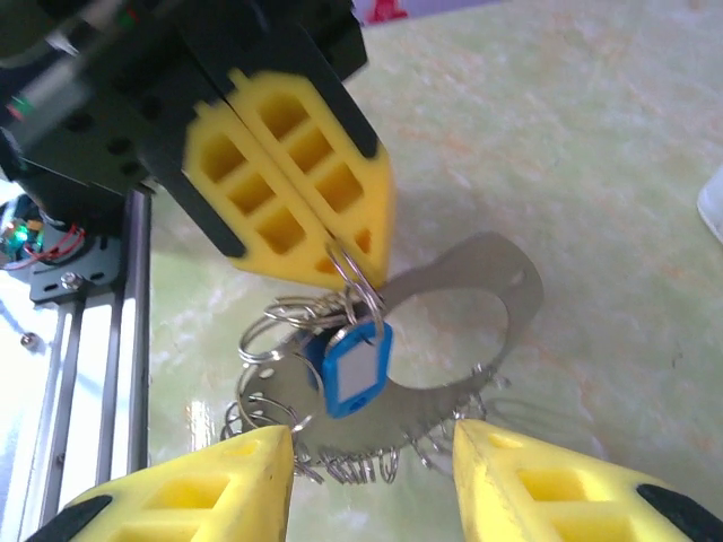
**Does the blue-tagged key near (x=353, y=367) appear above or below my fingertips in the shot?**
above

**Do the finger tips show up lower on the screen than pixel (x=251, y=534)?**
no

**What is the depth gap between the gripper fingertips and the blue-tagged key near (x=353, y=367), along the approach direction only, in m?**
0.041 m

